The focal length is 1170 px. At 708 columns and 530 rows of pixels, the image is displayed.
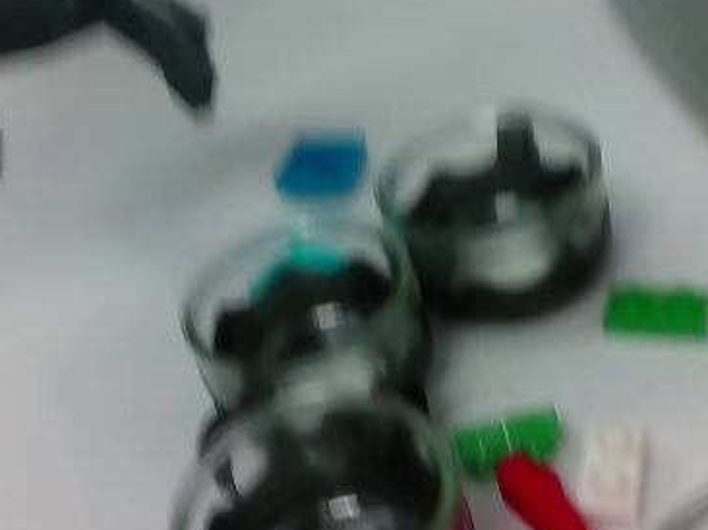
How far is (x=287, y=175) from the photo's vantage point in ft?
1.601

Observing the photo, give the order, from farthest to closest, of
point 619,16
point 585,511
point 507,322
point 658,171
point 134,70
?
point 134,70 → point 619,16 → point 658,171 → point 507,322 → point 585,511

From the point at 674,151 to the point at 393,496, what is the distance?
0.646ft

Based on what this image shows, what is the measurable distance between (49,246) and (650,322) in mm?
272

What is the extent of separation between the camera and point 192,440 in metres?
0.395

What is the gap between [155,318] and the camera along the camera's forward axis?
1.492 feet

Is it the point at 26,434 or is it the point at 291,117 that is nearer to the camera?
the point at 26,434

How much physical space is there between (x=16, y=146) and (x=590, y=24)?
0.297 metres

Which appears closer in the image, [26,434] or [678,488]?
[678,488]

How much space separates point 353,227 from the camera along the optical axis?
1.305ft

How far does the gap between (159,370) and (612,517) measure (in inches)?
7.05

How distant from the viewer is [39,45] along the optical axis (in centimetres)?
38.5

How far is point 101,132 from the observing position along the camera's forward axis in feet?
1.944

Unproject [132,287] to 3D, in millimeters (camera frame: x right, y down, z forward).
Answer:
(-90, 9, 476)

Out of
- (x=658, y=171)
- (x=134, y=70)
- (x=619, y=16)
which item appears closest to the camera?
(x=658, y=171)

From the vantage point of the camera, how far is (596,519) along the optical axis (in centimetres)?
32.5

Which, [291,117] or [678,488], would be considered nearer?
[678,488]

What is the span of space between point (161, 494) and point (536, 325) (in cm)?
13.5

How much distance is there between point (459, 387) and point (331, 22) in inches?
11.96

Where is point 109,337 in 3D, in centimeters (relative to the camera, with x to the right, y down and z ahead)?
(-9.4, 2.8, 45.2)

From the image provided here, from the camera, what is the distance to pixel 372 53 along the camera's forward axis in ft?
1.921

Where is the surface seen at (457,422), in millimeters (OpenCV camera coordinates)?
(32, 49, 370)

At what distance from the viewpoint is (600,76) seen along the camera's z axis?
1.671 ft
